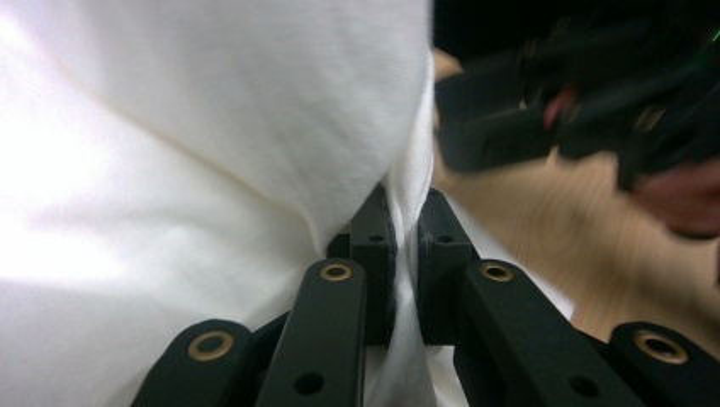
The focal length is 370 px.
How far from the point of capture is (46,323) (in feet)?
0.362

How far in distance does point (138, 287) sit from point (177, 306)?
15 mm

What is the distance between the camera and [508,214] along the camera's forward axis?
8.80 inches

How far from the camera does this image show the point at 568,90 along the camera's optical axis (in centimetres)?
16.2

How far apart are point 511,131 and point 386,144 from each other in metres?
0.058

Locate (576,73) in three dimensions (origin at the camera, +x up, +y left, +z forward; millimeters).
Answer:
(56, -94, 158)

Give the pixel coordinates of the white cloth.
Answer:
(211, 144)

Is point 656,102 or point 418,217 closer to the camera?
point 418,217

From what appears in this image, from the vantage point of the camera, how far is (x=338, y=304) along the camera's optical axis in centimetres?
6.1

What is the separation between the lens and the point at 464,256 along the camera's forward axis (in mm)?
76

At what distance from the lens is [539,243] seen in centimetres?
21.3

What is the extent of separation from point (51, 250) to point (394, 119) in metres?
0.129

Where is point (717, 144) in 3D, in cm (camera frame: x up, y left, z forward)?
(1.7, -10.8, 11.0)

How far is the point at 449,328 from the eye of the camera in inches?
3.11

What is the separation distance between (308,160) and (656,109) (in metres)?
0.109

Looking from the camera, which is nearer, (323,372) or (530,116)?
(323,372)

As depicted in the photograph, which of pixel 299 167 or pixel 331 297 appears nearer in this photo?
pixel 331 297

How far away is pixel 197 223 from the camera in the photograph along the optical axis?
0.148 m
